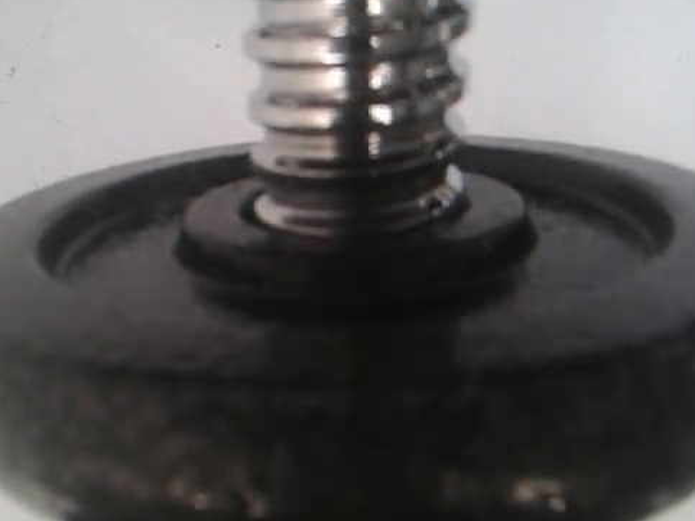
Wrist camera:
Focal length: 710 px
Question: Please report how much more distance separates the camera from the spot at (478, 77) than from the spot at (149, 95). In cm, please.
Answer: 4.0

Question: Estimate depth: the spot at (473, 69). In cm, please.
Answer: 20.8

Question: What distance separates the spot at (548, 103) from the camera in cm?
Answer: 22.0

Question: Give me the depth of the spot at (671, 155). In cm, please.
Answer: 24.1

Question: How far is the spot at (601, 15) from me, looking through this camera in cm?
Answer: 22.9

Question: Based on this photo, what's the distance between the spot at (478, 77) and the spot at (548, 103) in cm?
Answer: 2.6

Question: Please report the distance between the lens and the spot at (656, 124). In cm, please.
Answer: 23.9

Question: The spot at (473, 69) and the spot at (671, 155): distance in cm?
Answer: 8.2

